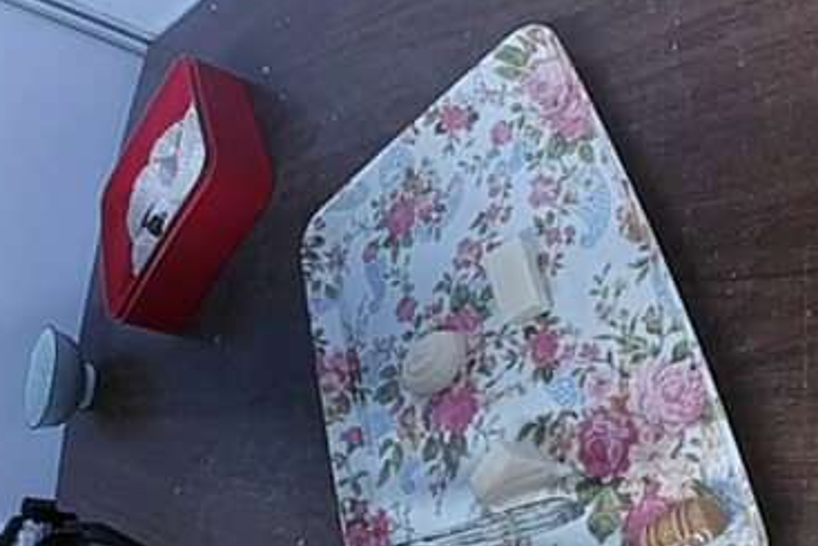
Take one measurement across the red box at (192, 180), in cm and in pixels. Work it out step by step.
Real size: about 22.3 cm
Edges: (113, 318), (245, 90)
Size in the image = sqrt((245 - 113)^2 + (318 - 90)^2) = 263 px
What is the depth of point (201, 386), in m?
0.57
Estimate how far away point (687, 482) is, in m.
0.27
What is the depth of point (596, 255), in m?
0.32
